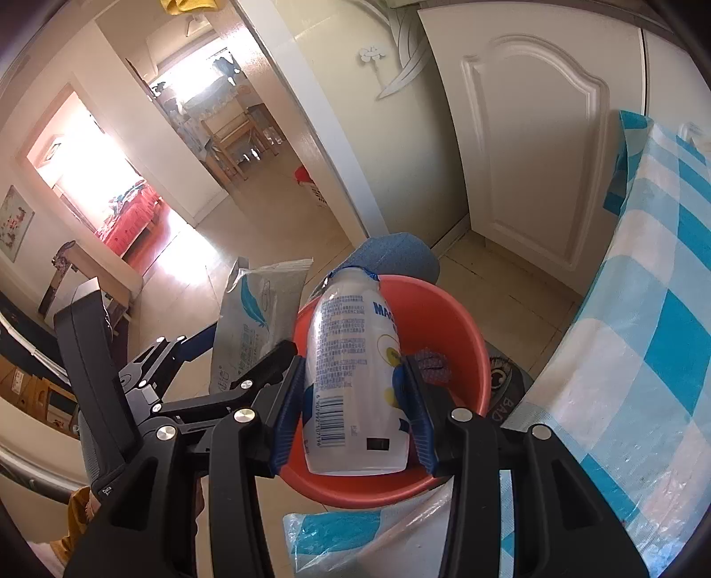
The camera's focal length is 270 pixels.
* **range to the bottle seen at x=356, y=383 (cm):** 9.2
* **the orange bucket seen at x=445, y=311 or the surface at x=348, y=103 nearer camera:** orange bucket seen at x=445, y=311
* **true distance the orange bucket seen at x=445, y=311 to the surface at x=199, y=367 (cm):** 121.0
